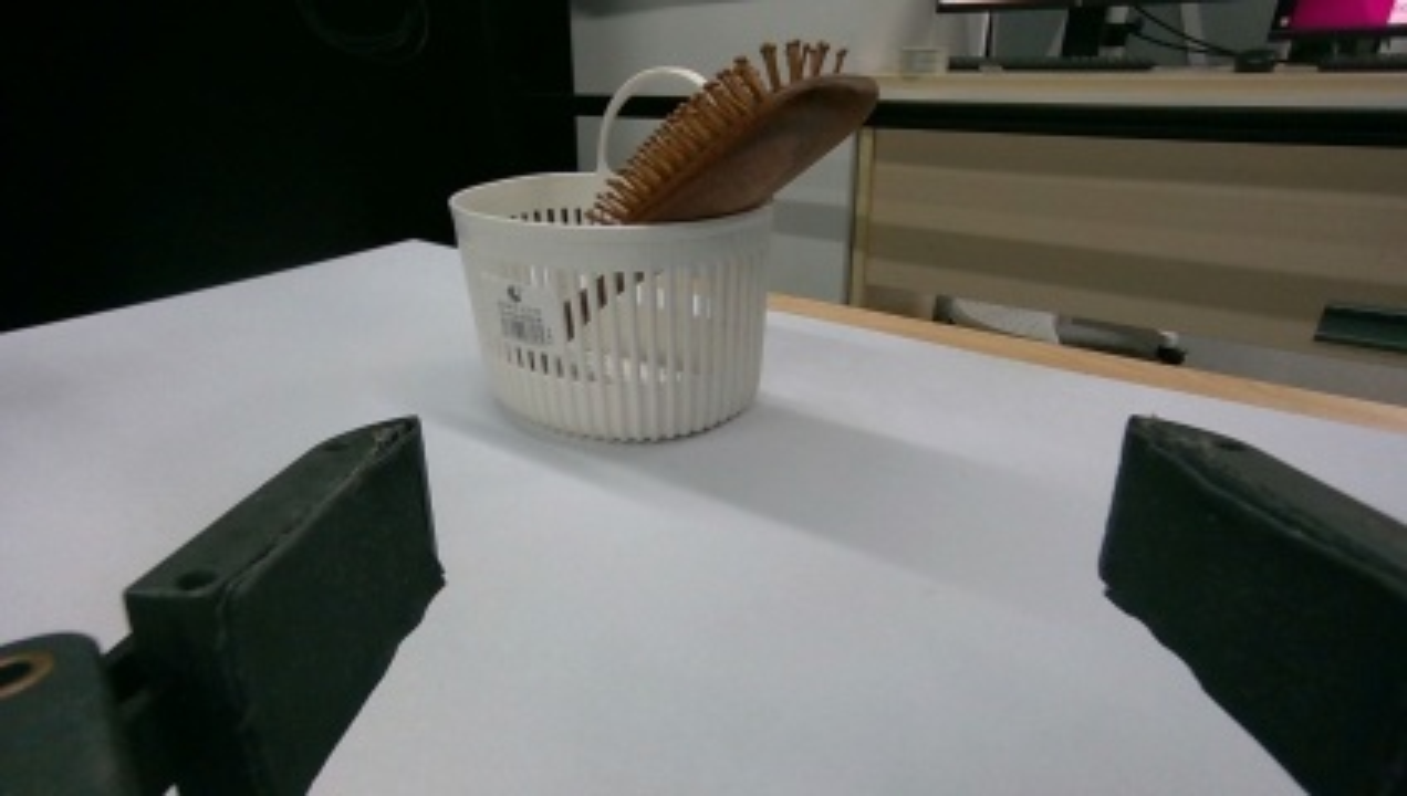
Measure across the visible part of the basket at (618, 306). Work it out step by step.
Actual size ≈ 14.2 cm
Edge pixels: (487, 357), (750, 209)
Size in pixels = √((750 − 487)² + (357 − 209)²) = 302 px
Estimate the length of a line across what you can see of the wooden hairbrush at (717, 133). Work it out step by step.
Actual size ≈ 4.6 cm
Edge pixels: (690, 100), (768, 195)
Size in pixels = √((768 − 690)² + (195 − 100)²) = 123 px
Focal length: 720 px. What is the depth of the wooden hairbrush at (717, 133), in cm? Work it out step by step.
Distance = focal length × actual size / size in pixels = 720 × 4.6 / 123 = 26.9 cm
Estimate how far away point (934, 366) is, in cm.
41.0
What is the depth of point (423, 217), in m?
1.606
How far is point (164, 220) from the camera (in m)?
1.253
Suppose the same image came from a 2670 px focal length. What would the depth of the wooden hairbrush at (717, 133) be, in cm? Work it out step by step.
Distance = focal length × actual size / size in pixels = 2670 × 4.6 / 123 = 99.9 cm
